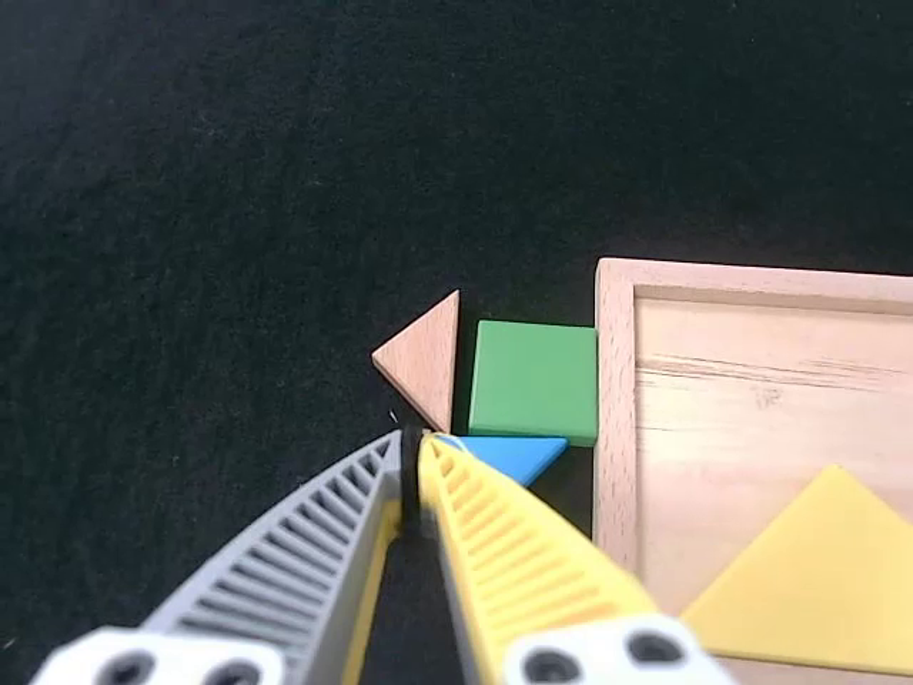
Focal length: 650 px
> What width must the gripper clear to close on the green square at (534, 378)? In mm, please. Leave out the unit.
35
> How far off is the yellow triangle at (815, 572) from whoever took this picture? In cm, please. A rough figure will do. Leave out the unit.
16
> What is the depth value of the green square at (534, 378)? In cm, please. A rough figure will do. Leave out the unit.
19
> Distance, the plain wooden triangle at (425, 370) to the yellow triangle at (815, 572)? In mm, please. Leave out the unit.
112
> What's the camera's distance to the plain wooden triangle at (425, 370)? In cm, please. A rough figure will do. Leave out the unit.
19
